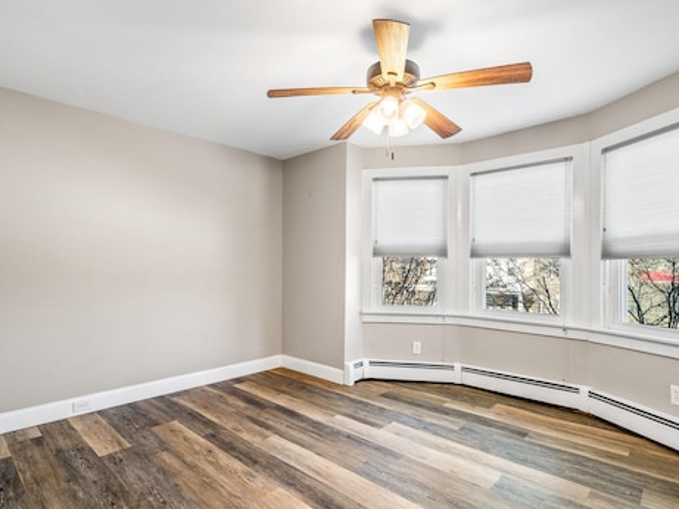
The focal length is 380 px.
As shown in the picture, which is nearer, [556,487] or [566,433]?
[556,487]

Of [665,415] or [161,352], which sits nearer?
[665,415]

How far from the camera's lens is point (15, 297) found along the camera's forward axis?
2893mm

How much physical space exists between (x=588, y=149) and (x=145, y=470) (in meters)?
4.15

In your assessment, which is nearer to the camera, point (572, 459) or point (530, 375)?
point (572, 459)

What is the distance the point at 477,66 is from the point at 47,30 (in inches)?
102

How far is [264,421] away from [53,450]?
4.67 ft

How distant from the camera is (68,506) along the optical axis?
1948mm

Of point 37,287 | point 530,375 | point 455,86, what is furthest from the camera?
point 530,375

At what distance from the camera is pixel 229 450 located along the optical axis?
2557mm

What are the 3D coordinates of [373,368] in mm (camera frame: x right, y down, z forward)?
(373, 1270, 4196)

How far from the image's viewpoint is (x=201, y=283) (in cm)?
401

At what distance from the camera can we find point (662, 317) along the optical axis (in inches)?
113

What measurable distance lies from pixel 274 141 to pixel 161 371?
2.59 meters

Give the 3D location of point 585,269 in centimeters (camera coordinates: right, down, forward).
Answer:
(213, 14, 334)

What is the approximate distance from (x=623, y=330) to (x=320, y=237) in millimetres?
2926

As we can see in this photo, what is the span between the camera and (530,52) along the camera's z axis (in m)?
2.42

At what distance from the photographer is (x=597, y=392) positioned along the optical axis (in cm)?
316

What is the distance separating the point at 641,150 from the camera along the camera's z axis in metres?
2.98

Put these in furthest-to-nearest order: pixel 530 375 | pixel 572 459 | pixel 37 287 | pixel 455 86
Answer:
pixel 530 375, pixel 37 287, pixel 572 459, pixel 455 86

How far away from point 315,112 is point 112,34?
1.53m

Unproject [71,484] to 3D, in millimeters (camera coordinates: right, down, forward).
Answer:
(-1544, 1330, 2145)

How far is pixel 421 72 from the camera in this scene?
2676 millimetres
